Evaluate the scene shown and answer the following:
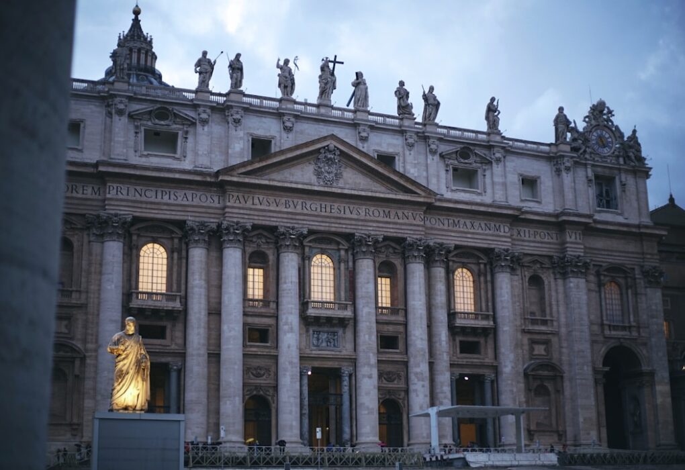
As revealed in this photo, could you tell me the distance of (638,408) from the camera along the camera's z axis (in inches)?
2261

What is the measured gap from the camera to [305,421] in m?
48.2

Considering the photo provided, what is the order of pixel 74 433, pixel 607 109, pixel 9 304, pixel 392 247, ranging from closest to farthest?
1. pixel 9 304
2. pixel 74 433
3. pixel 392 247
4. pixel 607 109

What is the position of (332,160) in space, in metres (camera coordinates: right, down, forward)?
(-0.57, -4.06, 51.25)

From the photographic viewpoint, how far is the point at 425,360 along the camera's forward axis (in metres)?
50.8

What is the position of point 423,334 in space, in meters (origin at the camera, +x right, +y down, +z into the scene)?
(4.41, 5.40, 51.06)

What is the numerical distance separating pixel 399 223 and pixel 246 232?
8.93m

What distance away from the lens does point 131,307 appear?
152 feet

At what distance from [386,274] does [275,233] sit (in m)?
7.19

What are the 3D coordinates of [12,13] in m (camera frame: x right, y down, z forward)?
(-2.07, -1.39, 5.89)

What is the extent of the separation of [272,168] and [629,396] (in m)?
26.8

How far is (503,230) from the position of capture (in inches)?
2178

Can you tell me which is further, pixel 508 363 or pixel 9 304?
pixel 508 363

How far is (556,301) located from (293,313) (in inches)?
675

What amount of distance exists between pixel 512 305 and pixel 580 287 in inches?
188

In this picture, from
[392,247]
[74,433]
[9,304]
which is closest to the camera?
[9,304]

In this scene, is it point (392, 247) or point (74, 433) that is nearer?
point (74, 433)

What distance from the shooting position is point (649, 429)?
56188mm

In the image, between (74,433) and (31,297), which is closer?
(31,297)

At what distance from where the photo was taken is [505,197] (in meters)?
56.2

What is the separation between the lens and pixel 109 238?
46.6m

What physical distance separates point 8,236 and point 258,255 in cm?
4436

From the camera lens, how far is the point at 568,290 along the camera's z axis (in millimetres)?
55969
